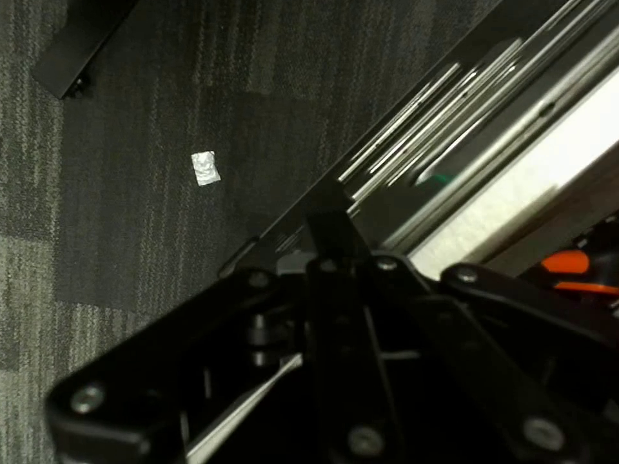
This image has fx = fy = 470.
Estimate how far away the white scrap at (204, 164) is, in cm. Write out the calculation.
Physical span ~ 6.7 cm
Endpoints: (201, 152), (209, 183)
Apparent span = sqrt((209 - 201)**2 + (183 - 152)**2) = 32 px
Depth = focal length * physical span / apparent span = 470 * 6.7 / 32 = 98.4 cm
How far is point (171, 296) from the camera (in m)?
1.066
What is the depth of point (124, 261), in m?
1.055
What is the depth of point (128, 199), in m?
1.018
